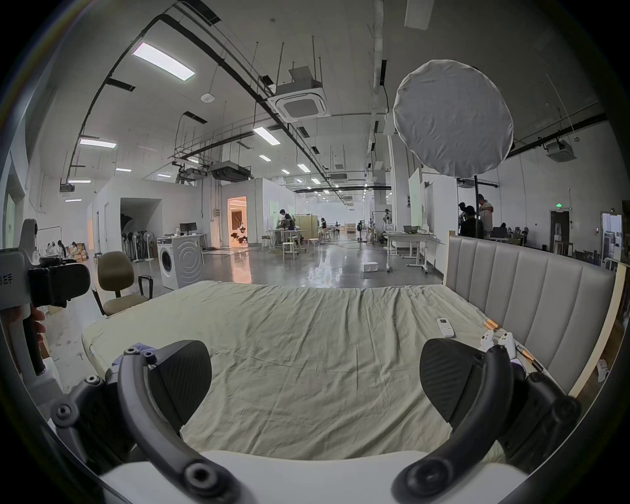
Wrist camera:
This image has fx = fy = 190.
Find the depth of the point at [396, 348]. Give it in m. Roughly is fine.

0.6

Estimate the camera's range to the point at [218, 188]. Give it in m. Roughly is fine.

7.5

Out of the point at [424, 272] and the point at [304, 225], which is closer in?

point at [424, 272]

